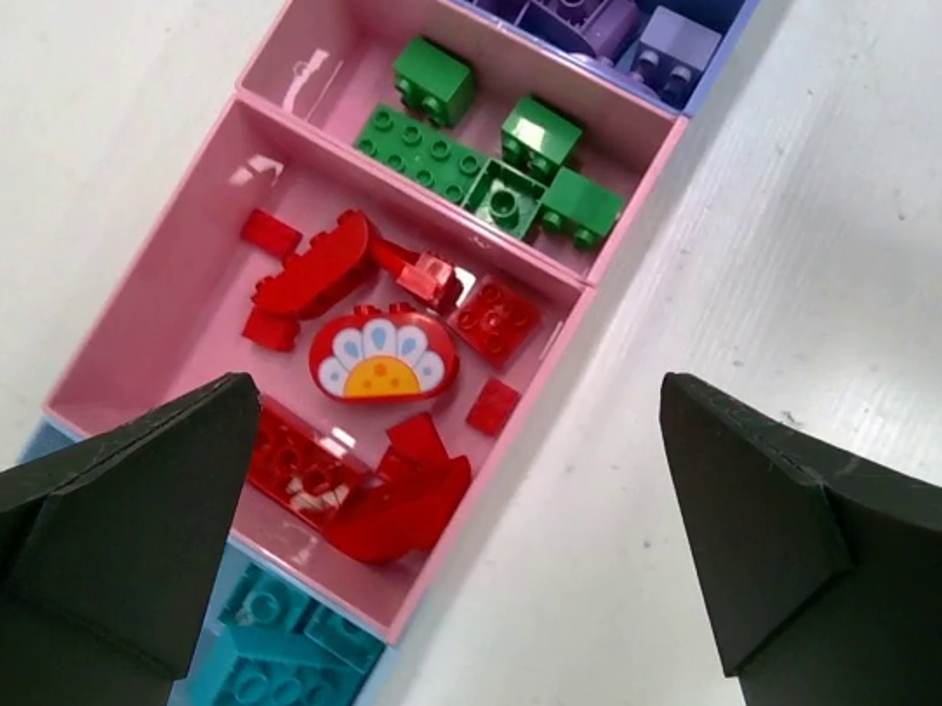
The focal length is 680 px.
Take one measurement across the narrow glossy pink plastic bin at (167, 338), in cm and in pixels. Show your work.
Physical size ≈ 16.5 cm
Edges: (143, 251), (503, 455)
Size in pixels = √((503 - 143)² + (455 - 251)²) = 414 px
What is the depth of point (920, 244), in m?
0.32
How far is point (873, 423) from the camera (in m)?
0.31
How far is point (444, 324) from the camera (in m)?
0.30
